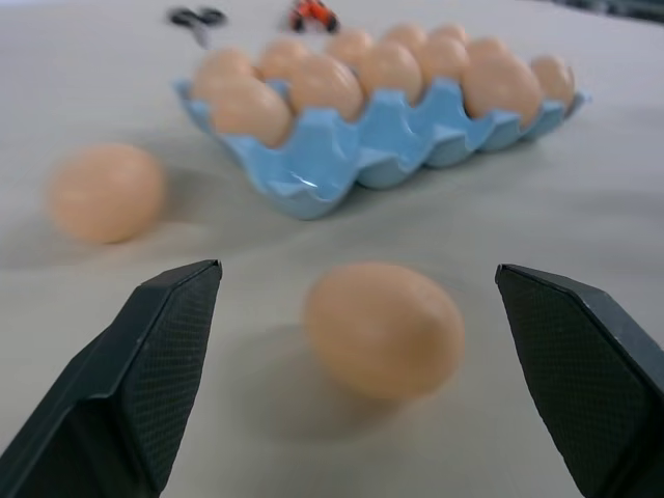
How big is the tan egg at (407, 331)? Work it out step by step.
Physical size ≈ 4.8 cm
Endpoints: (306, 331), (463, 331)
Size in pixels = 463 − 306 = 157 px
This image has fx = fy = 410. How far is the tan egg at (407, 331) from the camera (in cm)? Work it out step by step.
Depth = focal length × physical size ÷ size in pixels = 410 × 4.8 ÷ 157 = 12.5 cm
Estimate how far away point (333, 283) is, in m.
0.137
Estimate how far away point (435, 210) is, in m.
0.206
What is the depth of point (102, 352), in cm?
6.1
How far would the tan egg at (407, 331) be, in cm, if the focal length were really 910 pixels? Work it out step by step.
Depth = focal length × physical size ÷ size in pixels = 910 × 4.8 ÷ 157 = 27.8 cm
